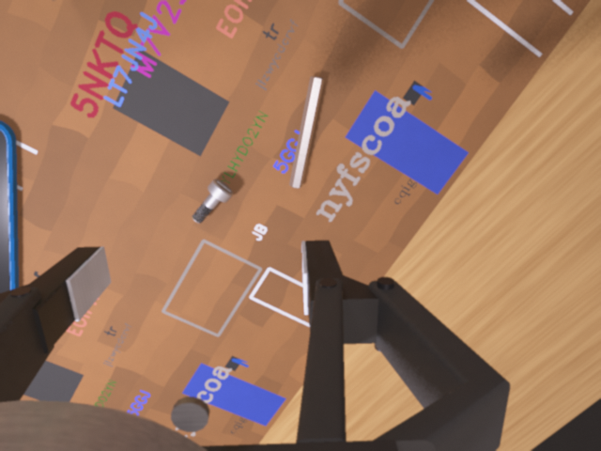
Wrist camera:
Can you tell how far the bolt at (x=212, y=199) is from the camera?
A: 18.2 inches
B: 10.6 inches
B
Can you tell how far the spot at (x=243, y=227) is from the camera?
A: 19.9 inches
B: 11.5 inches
B
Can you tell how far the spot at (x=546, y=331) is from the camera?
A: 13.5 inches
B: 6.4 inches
A
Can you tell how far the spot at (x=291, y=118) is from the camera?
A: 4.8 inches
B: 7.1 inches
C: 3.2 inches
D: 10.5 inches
D
